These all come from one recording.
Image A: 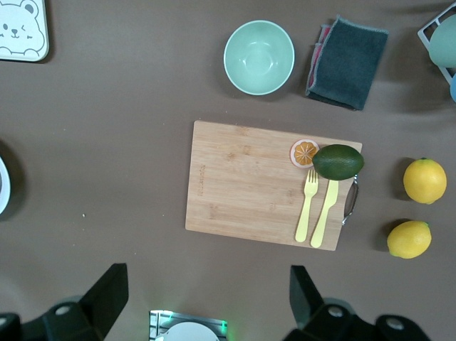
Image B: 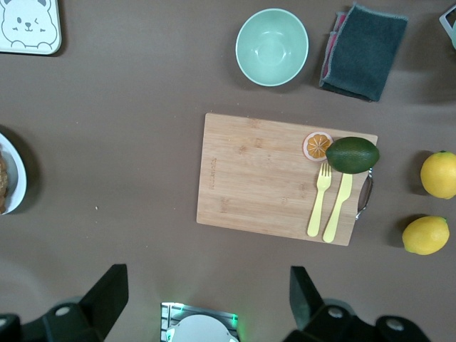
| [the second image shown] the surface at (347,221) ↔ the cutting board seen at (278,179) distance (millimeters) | 168 |
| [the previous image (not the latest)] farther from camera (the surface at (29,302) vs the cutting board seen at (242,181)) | surface at (29,302) |
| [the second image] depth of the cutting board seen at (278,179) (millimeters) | 555 |
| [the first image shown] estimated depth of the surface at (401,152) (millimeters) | 538 |
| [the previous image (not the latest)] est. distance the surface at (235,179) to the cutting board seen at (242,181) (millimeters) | 15 |
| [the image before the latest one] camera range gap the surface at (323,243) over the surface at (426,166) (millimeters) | 86 |
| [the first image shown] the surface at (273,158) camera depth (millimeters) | 546 |
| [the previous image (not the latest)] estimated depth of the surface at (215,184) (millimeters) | 571 |
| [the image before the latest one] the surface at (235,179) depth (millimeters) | 564 |
